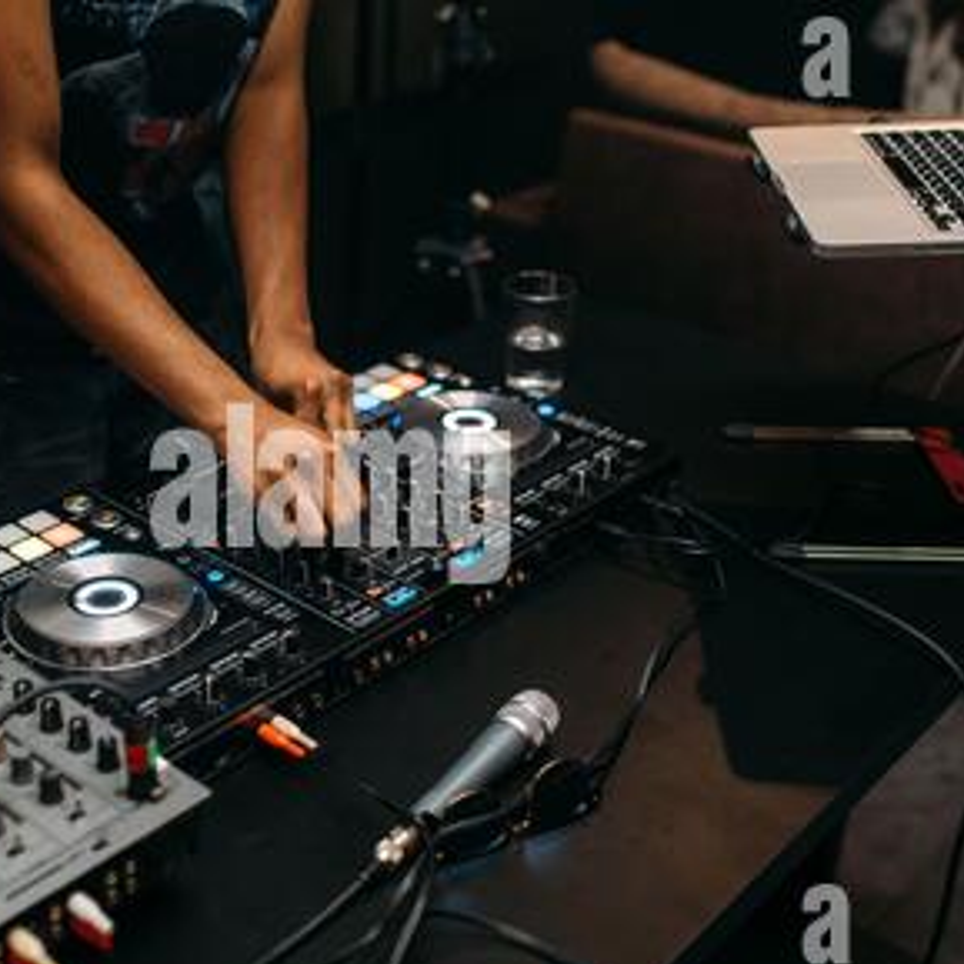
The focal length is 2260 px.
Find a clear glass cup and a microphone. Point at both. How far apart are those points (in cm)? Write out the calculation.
Clear glass cup: at (538, 331), depth ≈ 192.5 cm
Microphone: at (482, 765), depth ≈ 140.1 cm
Offset in the image plane ≈ 32.6 cm
Depth offset = 192.5 - 140.1 = 52.4 cm
Straight-line distance = √(offset in the image plane² + depth offset²) = √(32.6² + 52.4²) = 61.7 cm
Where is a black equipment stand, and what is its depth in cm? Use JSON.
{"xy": [948, 455], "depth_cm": 182.0}
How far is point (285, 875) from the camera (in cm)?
135.9
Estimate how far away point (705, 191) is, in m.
2.46
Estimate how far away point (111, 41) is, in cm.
167.2
